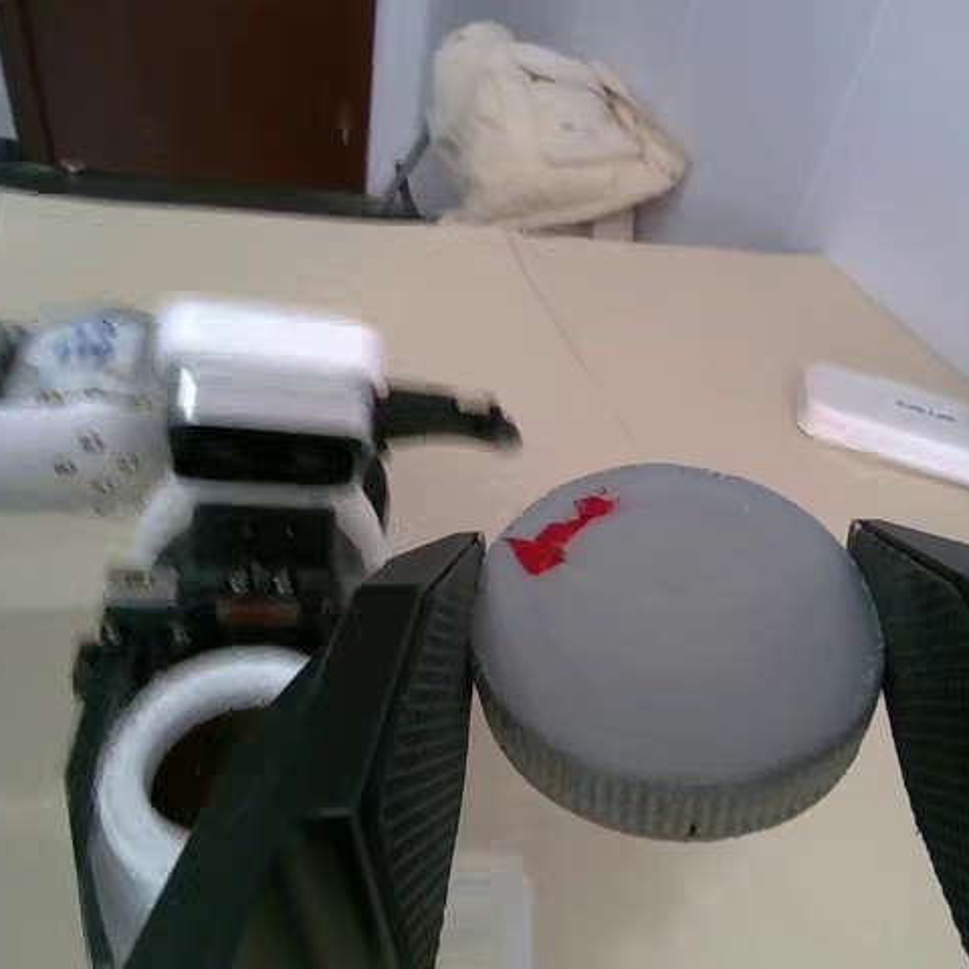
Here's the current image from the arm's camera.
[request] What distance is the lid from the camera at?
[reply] 8.9cm.
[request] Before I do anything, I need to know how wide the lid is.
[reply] 4.6cm.
